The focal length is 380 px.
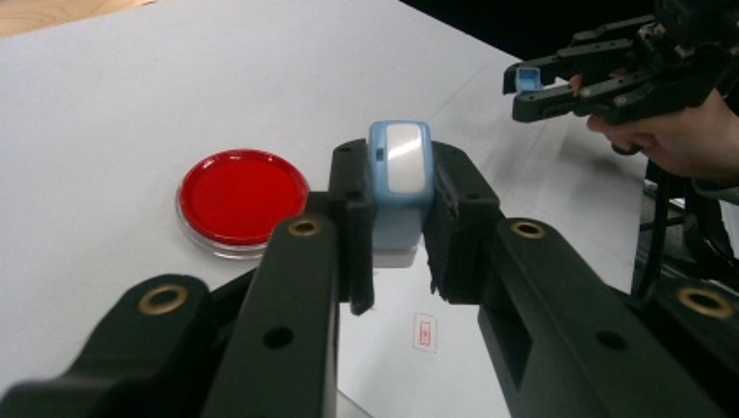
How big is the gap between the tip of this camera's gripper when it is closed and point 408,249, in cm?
1.9

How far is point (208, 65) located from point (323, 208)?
29.7 centimetres

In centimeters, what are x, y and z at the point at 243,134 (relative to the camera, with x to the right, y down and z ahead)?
(-9.5, -5.6, 28.2)

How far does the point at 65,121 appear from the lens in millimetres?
252

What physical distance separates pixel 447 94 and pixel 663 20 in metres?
0.179

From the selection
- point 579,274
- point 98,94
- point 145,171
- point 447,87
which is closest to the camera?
point 579,274

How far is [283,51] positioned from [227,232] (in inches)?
9.05

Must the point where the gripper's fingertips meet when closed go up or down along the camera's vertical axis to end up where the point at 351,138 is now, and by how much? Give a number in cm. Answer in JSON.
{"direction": "up", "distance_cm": 5.3}

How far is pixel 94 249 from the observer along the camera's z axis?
7.91 inches

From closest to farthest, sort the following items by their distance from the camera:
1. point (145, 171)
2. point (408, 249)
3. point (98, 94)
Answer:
point (408, 249), point (145, 171), point (98, 94)

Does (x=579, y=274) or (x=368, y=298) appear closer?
(x=579, y=274)

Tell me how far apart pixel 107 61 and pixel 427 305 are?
0.310 m

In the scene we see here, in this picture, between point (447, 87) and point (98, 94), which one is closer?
point (98, 94)

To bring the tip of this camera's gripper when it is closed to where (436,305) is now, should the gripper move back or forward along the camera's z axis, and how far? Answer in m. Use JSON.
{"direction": "forward", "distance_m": 0.118}

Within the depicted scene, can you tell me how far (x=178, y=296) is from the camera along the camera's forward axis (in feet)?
0.202

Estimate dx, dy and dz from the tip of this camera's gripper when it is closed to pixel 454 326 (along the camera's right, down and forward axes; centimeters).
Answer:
(4.4, 7.3, 11.2)

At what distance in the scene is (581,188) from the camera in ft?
1.091

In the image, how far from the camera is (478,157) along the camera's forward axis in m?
0.330

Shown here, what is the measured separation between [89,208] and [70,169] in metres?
0.035

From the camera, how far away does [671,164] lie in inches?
12.14

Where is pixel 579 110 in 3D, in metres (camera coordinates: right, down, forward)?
(0.148, -0.070, 0.266)

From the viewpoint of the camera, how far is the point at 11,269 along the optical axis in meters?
0.185

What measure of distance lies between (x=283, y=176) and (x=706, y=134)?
30.4cm

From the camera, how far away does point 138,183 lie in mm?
234

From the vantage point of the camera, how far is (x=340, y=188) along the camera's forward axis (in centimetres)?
8.8

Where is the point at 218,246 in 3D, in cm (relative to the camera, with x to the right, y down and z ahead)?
(-8.3, 2.0, 20.8)

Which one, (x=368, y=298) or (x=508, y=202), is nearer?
(x=368, y=298)
